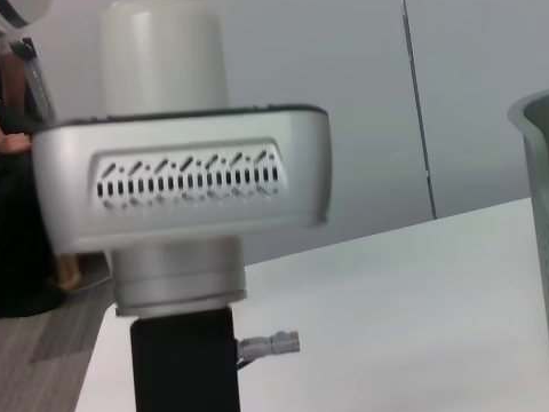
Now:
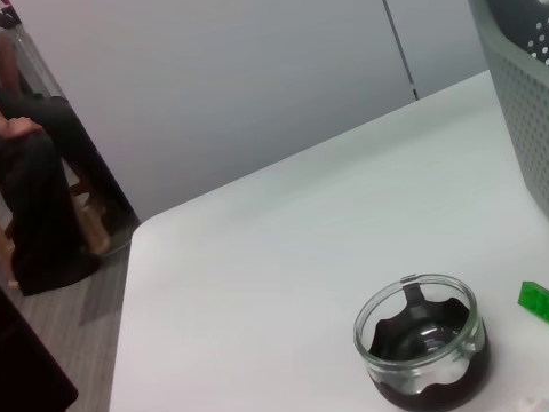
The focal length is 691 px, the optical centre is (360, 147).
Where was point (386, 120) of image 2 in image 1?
[401, 236]
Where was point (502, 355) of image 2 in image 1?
out of view
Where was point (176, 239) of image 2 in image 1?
hidden
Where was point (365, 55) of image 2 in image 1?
[390, 160]
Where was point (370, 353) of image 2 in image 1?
out of view
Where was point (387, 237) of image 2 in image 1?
[387, 383]
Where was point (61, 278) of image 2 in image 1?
[21, 307]
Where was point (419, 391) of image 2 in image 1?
out of view
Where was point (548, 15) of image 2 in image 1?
out of view
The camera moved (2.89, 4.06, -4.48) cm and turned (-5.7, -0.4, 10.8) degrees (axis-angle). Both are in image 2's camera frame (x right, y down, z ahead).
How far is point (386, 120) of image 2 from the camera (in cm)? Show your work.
In image 1: (401, 236)
Lens distortion: small
Without the rotation = (401, 236) rotated by (5.7, 0.4, -10.8) degrees = (415, 158)
Shift in y = 158 − 120 = 38 px
Pixels from centre = 158 − 147 = 11 px
Depth = (focal length × move down − pixels from centre × move ahead) / shift = (691 × 4.06 − 11 × (-4.48)) / 38 = (2805.46 − (-49.28)) / 38 = 2854.74 / 38 = 75.1 cm
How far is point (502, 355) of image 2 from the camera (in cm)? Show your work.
In image 1: out of view, so can't triangulate
Depth ≈ 42.1 cm
